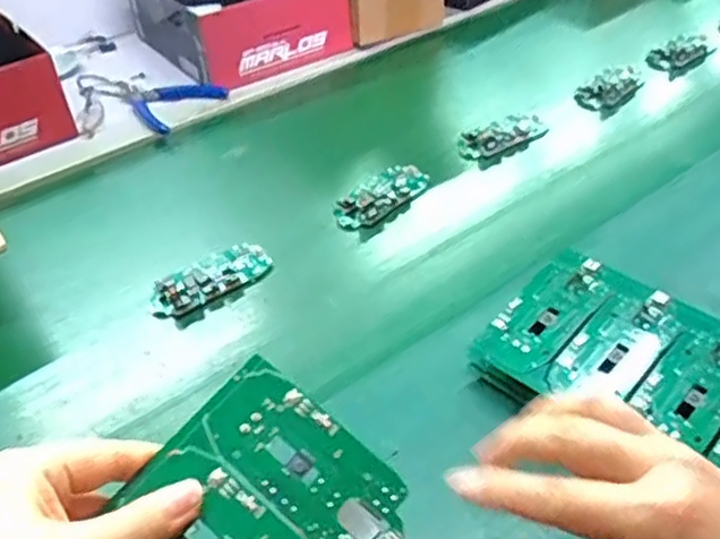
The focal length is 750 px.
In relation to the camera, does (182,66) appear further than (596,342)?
Yes

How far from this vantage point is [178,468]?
1.058 ft

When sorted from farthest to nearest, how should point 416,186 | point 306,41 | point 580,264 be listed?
point 306,41, point 416,186, point 580,264

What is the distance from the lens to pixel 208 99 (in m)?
0.81

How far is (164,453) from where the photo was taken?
0.33m

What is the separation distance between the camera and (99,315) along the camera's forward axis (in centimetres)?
55.9

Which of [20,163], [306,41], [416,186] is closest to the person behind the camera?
[416,186]

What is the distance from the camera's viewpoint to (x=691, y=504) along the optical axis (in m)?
0.27

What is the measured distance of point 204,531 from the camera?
31.1 centimetres

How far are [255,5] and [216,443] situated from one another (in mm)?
599

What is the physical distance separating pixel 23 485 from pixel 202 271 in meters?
0.32

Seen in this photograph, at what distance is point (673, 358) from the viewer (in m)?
0.44

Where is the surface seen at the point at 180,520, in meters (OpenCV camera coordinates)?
(-0.072, 0.101, 0.301)

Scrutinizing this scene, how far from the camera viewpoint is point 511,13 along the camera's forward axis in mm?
982

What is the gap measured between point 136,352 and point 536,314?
0.28 metres

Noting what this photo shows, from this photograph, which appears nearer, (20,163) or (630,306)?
(630,306)

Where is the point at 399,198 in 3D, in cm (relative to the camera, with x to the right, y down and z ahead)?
(3.4, -6.1, 64.7)

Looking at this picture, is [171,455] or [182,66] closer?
[171,455]

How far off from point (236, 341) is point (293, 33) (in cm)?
43.9

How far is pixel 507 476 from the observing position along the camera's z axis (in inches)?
11.86

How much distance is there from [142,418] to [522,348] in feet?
0.83

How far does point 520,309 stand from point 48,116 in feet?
1.71

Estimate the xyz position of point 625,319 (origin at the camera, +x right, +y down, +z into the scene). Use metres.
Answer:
(0.166, 0.032, 0.467)
